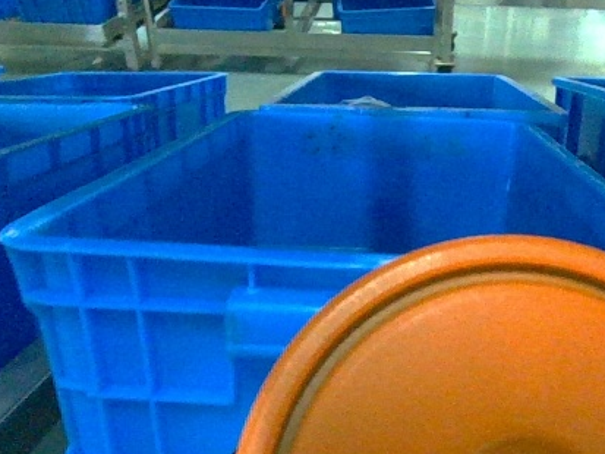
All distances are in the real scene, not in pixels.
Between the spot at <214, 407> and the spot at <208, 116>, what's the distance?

32.2in

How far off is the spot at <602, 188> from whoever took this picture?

14.4in

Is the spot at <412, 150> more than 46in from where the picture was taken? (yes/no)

No

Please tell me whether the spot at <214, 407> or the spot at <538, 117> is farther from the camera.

The spot at <538, 117>

